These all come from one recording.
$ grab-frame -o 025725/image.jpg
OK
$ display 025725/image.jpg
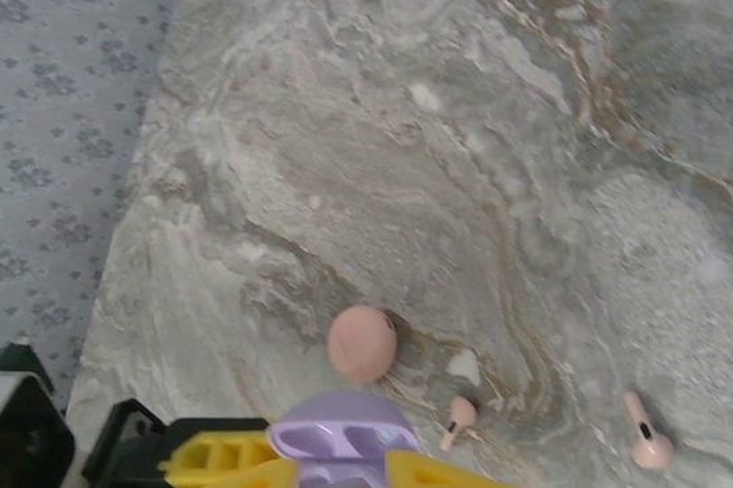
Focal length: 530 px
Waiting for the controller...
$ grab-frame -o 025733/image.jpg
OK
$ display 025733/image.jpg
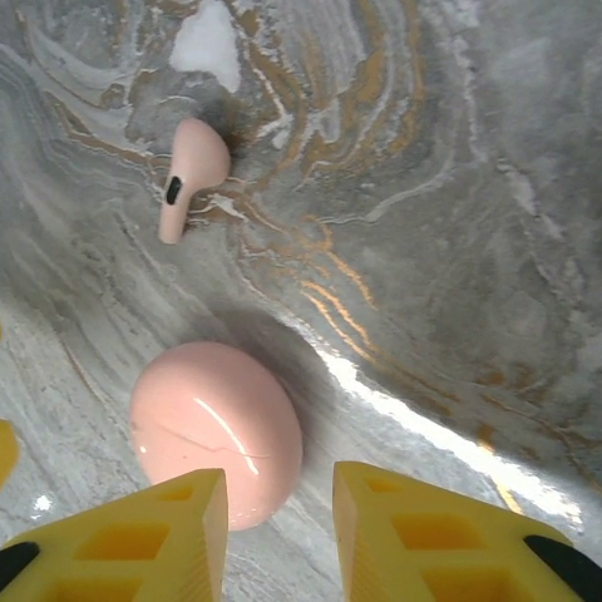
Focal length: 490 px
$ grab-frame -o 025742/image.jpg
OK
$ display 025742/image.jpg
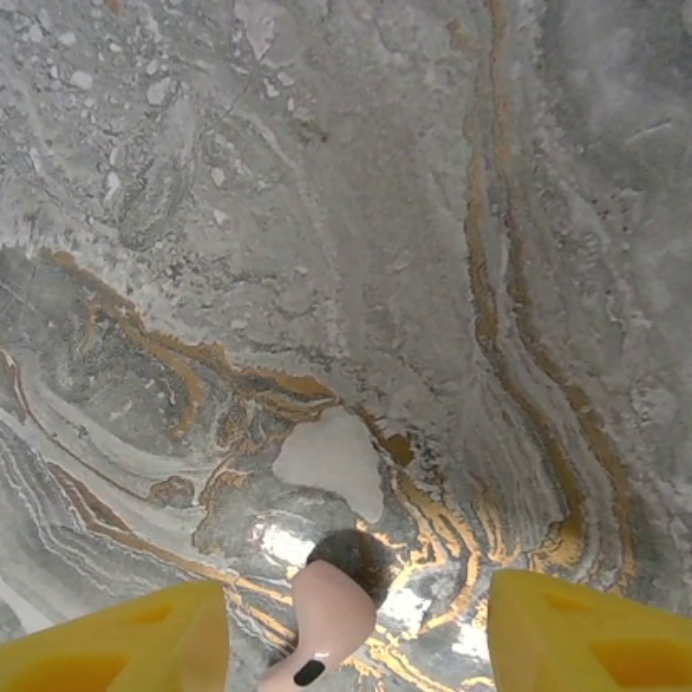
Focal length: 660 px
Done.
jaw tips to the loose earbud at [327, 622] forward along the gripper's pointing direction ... 11 millimeters
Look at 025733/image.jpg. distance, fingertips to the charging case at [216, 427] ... 24 millimeters
